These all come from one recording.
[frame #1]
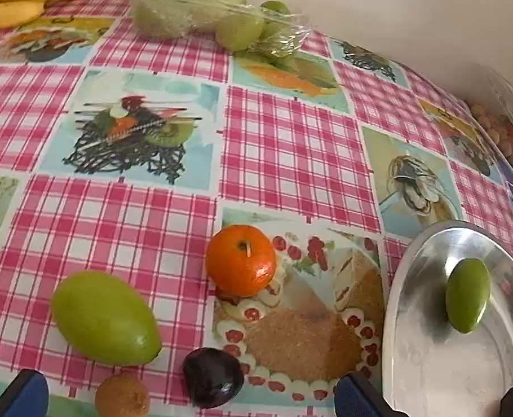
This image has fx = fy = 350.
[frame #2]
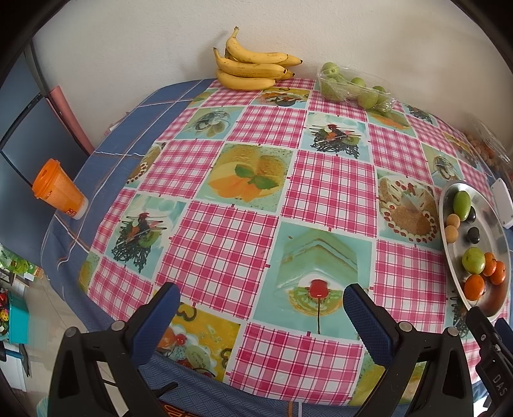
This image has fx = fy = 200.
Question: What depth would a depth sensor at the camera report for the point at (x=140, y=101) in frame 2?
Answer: 591 mm

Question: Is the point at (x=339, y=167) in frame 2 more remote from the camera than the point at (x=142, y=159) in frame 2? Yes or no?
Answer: No

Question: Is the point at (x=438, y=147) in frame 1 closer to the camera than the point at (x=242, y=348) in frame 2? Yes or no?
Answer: No

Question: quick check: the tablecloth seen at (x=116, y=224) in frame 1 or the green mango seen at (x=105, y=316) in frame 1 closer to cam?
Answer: The green mango

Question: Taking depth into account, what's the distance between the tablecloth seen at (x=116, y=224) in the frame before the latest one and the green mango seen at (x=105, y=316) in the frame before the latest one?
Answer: 71 mm

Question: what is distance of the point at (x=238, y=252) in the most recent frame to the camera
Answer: 216 mm

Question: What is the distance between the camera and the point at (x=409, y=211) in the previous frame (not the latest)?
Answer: 270 mm

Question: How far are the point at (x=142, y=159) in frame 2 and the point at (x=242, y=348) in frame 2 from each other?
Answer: 365 mm

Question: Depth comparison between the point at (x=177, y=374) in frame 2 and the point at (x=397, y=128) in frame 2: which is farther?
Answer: The point at (x=397, y=128) in frame 2

